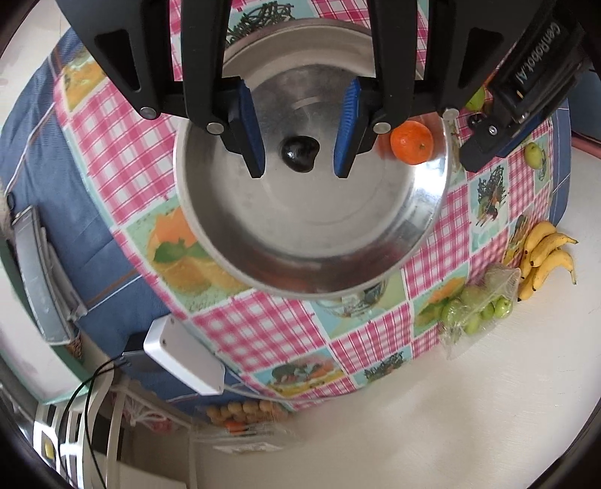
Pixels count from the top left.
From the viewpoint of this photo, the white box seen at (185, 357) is 20.2cm away.
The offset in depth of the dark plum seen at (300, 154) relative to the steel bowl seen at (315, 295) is -4.0cm.
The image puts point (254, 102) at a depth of 15.9cm.
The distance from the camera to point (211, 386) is 21.5cm.
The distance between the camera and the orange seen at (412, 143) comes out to 16.7cm.
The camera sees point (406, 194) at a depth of 21.5cm.
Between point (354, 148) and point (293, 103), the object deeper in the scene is point (293, 103).
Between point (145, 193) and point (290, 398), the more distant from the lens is point (290, 398).
